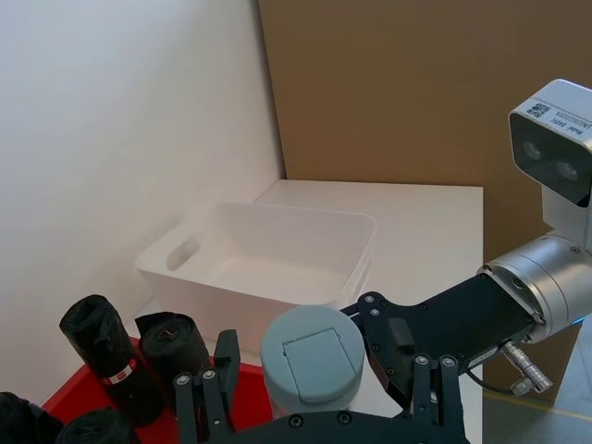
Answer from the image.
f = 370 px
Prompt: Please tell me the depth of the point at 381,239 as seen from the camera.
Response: It's about 0.659 m away.

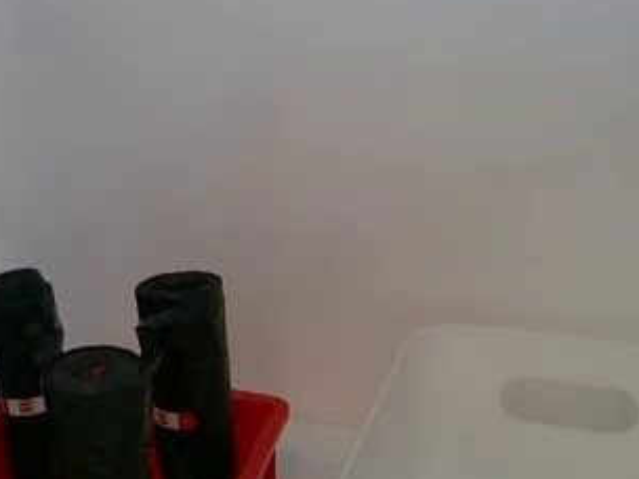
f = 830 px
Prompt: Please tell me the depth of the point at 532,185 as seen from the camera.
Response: It's about 0.523 m away.

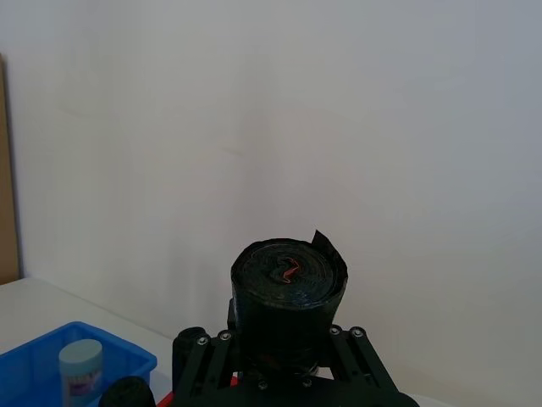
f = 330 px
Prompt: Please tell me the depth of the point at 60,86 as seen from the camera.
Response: It's about 0.631 m away.

